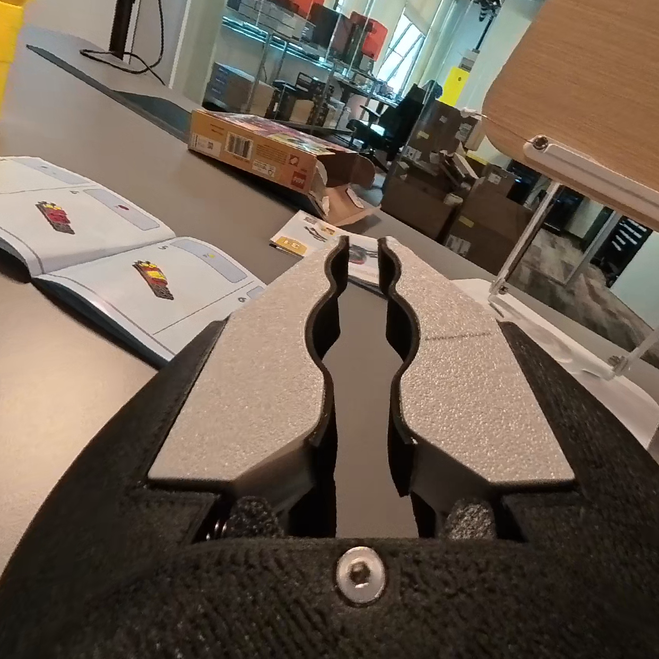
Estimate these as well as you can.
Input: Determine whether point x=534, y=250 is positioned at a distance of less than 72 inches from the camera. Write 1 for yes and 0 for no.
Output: 0
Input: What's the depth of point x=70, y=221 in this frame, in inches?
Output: Approx. 10.5 inches
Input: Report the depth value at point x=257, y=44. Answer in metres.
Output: Approx. 4.034 metres
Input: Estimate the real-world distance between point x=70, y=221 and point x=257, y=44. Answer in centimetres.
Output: Approx. 474.1 centimetres
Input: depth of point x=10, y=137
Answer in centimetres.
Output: Approx. 34.5 centimetres
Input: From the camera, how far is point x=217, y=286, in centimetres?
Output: Approx. 27.6 centimetres
